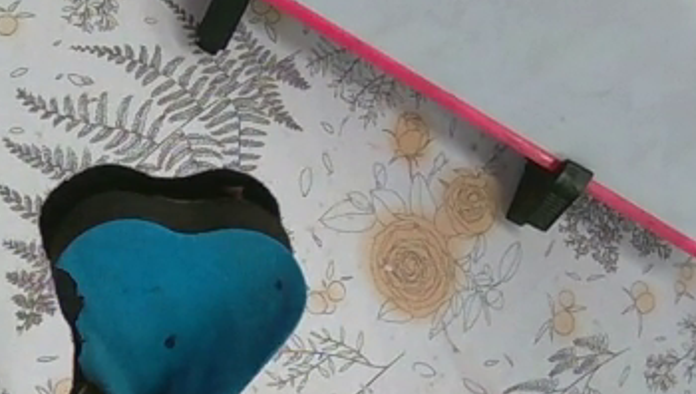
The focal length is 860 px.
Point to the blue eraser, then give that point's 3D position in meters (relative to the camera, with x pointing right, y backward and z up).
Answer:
(181,295), at (-0.023, -0.118, -0.014)

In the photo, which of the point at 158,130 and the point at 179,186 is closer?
the point at 179,186

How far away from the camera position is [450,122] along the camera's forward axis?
394 millimetres

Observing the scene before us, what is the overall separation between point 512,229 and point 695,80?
0.292 ft

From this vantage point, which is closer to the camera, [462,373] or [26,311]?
[26,311]

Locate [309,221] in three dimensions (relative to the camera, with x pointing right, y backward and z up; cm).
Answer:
(-1.7, -34.9, -1.0)

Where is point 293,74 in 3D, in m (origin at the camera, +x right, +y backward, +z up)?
(-0.024, -0.363, 0.050)

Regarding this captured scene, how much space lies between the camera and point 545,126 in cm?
36.7

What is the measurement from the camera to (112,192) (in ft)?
0.41

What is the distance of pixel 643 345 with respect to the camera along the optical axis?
1.359 feet

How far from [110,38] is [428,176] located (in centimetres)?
14.5

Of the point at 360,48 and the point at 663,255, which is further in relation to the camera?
the point at 663,255

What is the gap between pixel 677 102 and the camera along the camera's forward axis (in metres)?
0.36

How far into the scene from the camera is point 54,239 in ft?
0.40

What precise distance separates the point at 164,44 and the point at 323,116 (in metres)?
0.07

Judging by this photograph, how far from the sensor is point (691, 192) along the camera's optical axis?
0.38 meters

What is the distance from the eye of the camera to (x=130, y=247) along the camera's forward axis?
11.5 centimetres
